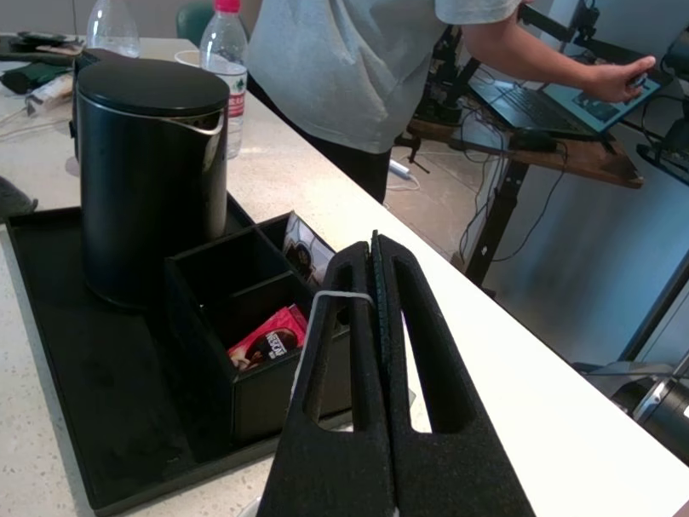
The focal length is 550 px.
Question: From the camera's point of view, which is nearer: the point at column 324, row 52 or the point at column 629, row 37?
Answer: the point at column 324, row 52

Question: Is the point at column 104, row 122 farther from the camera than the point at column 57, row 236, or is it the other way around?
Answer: the point at column 57, row 236

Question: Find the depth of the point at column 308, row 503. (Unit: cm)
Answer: approx. 6.8 cm

